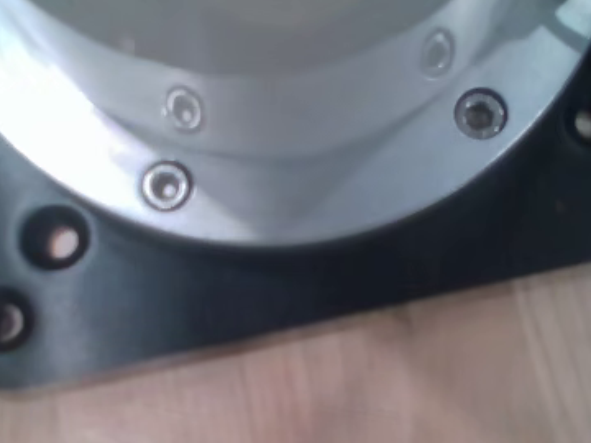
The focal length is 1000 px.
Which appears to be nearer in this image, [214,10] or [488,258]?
[214,10]

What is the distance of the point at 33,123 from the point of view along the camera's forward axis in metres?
0.17

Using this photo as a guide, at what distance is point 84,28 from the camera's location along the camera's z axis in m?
0.14

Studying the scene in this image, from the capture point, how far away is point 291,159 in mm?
169

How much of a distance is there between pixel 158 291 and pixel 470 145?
6.0 cm

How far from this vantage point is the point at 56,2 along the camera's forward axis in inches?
5.33

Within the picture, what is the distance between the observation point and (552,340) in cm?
17.9

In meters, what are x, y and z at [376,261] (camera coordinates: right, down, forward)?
(0.015, 0.007, 0.178)

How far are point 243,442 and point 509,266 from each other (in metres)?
0.06

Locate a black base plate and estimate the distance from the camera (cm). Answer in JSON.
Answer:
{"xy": [309, 278], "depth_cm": 17.8}

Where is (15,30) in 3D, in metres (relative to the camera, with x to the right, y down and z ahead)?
(-0.048, -0.033, 0.175)

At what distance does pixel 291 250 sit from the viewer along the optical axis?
0.17m

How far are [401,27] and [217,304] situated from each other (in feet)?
0.21

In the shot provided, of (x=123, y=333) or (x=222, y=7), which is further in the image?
(x=123, y=333)

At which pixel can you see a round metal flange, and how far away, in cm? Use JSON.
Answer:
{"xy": [301, 191], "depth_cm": 16.9}

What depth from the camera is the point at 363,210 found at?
16.8 centimetres

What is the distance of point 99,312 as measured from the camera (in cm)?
17.8

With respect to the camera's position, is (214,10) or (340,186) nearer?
(214,10)
